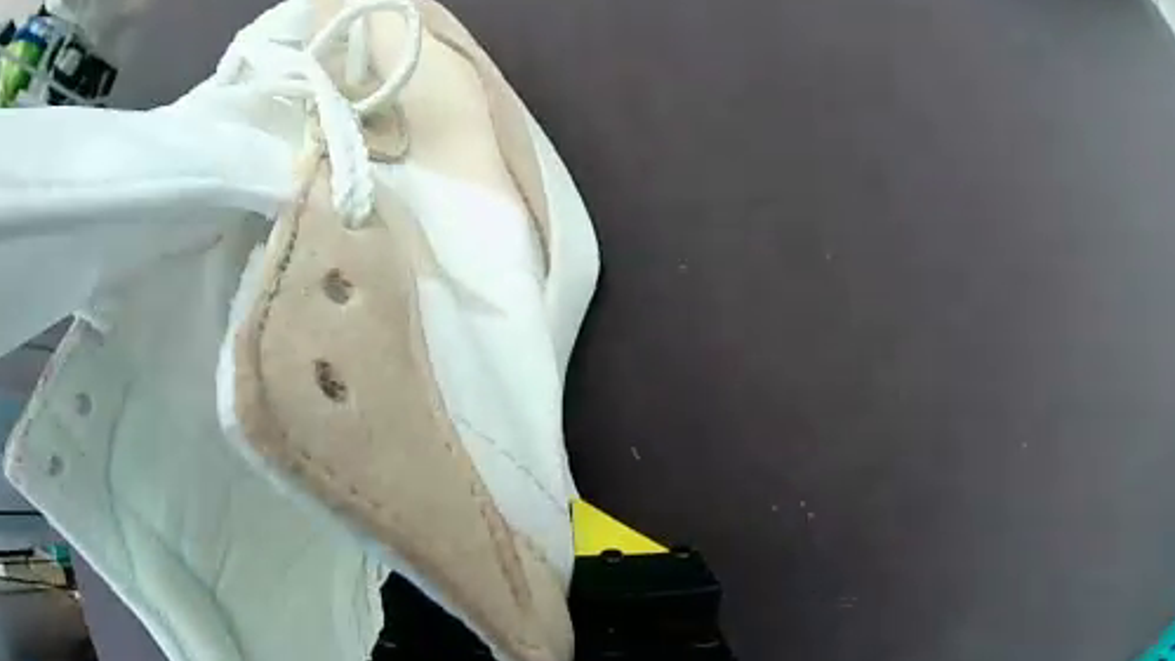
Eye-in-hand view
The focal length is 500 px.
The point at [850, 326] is 0.0 cm above the table.
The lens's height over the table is 14.6 cm.
